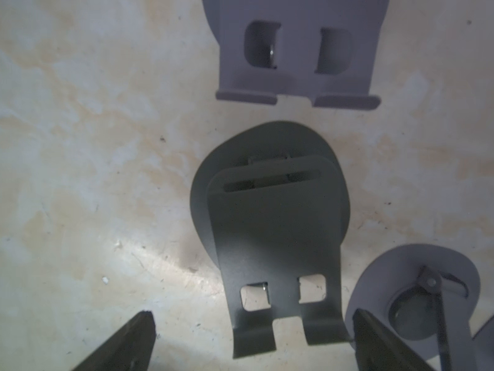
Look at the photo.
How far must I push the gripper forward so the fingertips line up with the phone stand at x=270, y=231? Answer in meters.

0.017 m along the approach axis.

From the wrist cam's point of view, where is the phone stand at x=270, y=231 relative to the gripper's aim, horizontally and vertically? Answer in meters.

Approximately 0.006 m right and 0.032 m up.

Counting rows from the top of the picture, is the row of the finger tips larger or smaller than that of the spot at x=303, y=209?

The row number is larger for the finger tips.

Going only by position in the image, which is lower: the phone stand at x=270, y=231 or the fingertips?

In the image, the fingertips appear lower than the phone stand at x=270, y=231.

